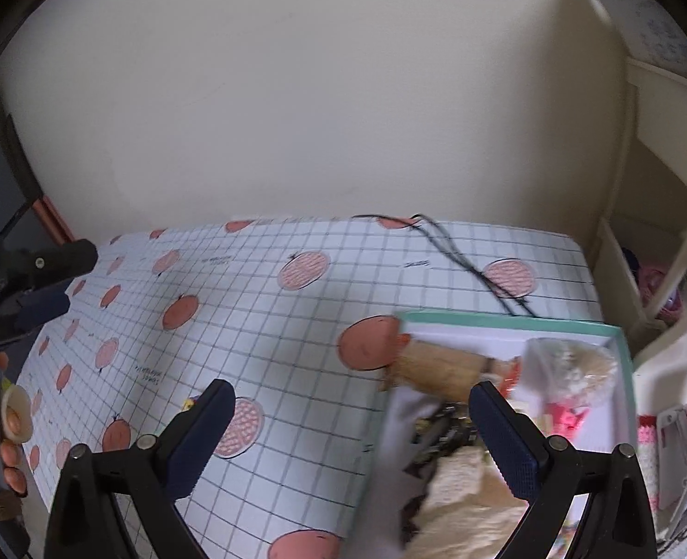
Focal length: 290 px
Query: Between the spot at pixel (565, 240) and the tan roll located at (441, 367), which is nearer the lens?
Result: tan roll located at (441, 367)
Query: How far is the cream scrunchie located at (469, 495) from me, looking through this camera, in cm? Leave out the unit.
Result: 11.4
Query: Need depth of the teal-rimmed box located at (506, 324) from the camera. Report lengths in cm. Leave out the unit.
Result: 23.0
Query: How far off is the spot at pixel (369, 474) from whoever took this picture, in cm? Leave out the unit.
Result: 19.0
Query: does the camera sit more than 27 cm from the spot at pixel (305, 162)
Result: yes
Query: Let me know the depth of the spot at pixel (290, 161). Report lengths in cm. Leave out the unit.
Result: 47.2
Query: Farther one, the spot at pixel (509, 342) or the spot at pixel (567, 231)?
Result: spot at pixel (567, 231)
